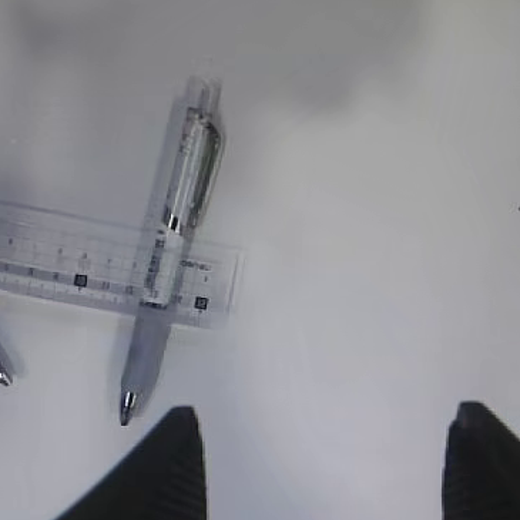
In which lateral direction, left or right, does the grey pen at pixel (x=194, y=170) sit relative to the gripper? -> Left
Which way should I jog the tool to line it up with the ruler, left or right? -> Left
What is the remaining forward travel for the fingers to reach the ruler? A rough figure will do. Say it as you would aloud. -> Seventeen centimetres
